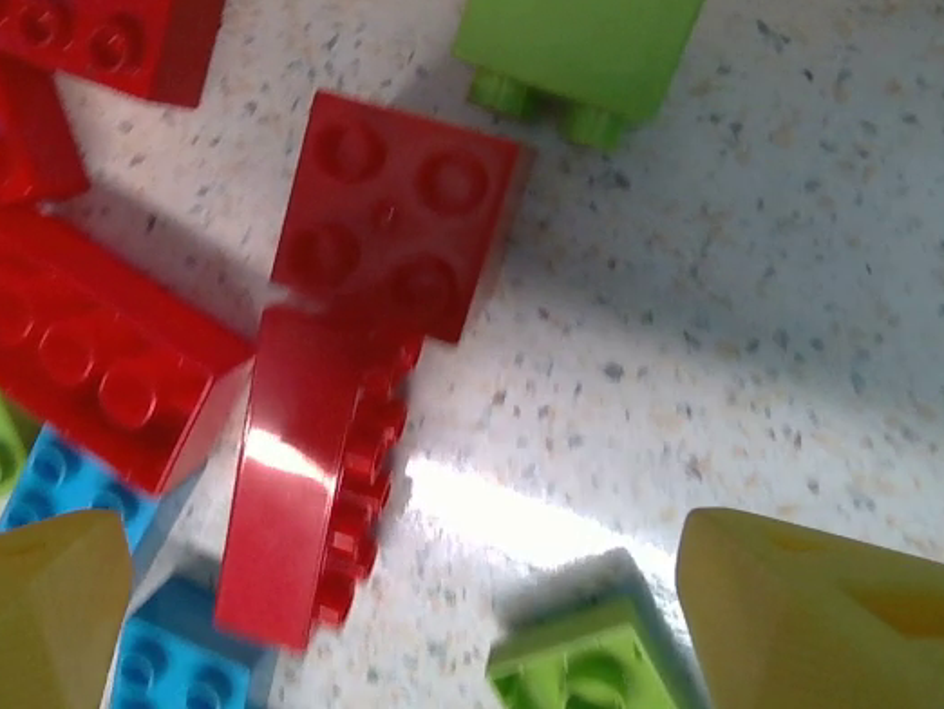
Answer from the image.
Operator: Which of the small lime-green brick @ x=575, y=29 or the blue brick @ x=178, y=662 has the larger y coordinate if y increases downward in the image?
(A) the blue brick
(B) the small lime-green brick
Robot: A
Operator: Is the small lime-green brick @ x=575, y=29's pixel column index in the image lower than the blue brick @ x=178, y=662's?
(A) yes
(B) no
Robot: B
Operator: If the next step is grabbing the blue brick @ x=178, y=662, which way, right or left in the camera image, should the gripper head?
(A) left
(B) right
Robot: A
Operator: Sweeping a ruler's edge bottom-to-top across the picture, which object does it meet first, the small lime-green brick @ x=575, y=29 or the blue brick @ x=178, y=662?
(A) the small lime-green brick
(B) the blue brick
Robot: B
